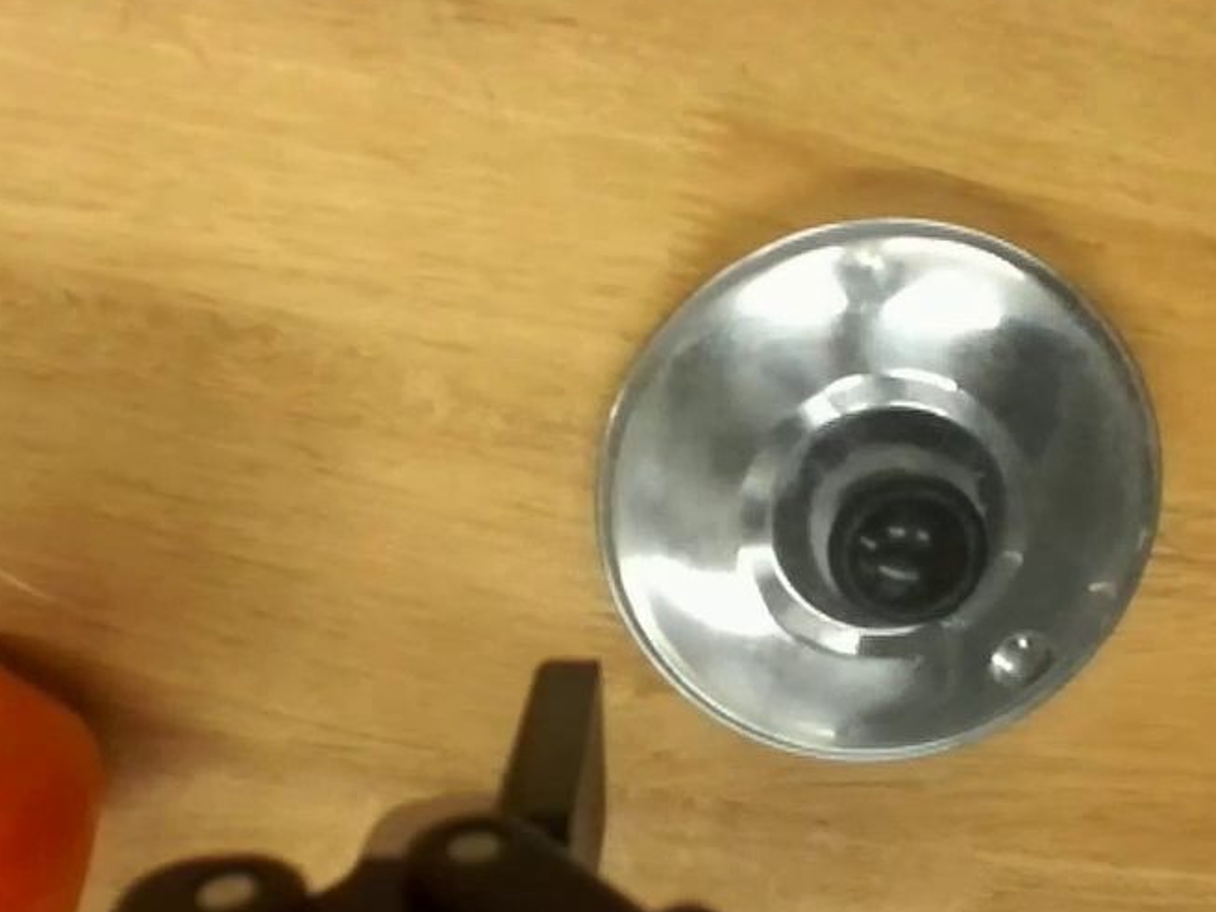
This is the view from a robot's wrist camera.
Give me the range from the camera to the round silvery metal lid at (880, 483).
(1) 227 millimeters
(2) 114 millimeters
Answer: 1
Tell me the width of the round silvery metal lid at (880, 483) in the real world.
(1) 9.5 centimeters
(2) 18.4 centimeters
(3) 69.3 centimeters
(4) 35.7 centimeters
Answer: 1
